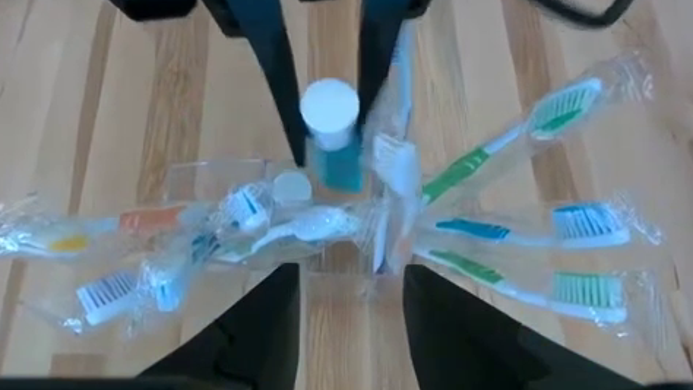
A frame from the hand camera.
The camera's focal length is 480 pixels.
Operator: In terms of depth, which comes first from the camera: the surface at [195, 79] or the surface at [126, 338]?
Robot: the surface at [126, 338]
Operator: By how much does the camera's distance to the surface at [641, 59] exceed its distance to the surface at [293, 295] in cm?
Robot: 33.0 centimetres
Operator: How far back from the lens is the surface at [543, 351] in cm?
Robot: 6.8 centimetres
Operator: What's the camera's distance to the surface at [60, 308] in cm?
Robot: 32.0 centimetres
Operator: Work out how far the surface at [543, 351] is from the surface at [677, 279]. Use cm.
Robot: 34.9 centimetres
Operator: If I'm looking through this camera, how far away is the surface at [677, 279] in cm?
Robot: 34.9 centimetres
